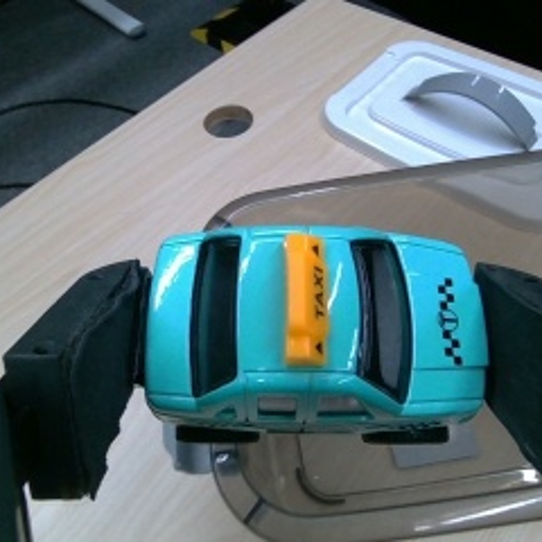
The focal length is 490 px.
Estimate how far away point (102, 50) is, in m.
1.747
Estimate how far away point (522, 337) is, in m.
0.081
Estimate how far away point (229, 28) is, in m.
1.733
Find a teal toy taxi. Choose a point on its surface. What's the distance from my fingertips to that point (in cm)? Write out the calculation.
Where the fingertips would meet: at (310, 299), depth ≈ 11.2 cm
Teal toy taxi: at (312, 324), depth ≈ 8.0 cm
Forward = object depth - fingertip depth = 8.0 - 11.2 = -3.2 cm
Right of the fingertips ≈ -0.3 cm
Down from the fingertips ≈ 0.2 cm
Straight-line distance = √(forward² + right² + down²) = √((-3.2)² + (-0.3)² + 0.2²) = 3.2 cm
